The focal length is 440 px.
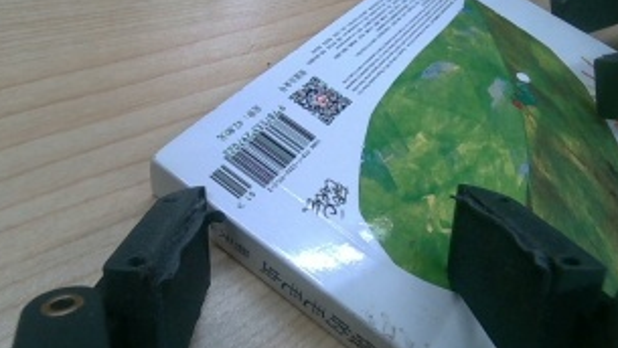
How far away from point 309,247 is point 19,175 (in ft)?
0.257

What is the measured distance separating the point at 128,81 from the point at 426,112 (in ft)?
0.299

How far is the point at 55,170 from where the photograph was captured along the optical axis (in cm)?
11.2

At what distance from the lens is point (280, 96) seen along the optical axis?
0.379 ft

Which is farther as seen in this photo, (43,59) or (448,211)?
(43,59)

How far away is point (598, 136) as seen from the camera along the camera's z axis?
151 millimetres

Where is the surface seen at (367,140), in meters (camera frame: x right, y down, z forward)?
(0.015, -0.008, 0.113)

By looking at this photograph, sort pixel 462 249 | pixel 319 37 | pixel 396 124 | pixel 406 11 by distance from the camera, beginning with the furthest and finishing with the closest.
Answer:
pixel 406 11, pixel 319 37, pixel 396 124, pixel 462 249

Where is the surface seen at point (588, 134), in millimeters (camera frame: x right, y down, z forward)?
(91, -13, 149)

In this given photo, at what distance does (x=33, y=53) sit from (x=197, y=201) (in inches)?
3.57

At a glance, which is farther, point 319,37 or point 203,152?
point 319,37

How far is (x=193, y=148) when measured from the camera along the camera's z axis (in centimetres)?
9.6

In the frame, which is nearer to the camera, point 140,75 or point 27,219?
point 27,219

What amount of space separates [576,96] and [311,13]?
0.105 meters

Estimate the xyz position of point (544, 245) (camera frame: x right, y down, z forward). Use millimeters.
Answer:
(37, 11, 71)

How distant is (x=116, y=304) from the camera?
6.1cm

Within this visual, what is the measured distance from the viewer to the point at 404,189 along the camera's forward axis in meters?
0.105

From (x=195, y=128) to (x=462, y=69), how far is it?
10.1cm

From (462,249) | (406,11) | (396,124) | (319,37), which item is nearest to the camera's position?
(462,249)

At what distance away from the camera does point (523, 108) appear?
0.491 feet

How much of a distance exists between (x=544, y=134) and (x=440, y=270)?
73 millimetres

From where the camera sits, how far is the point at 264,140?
0.102 m

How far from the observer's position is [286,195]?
95mm
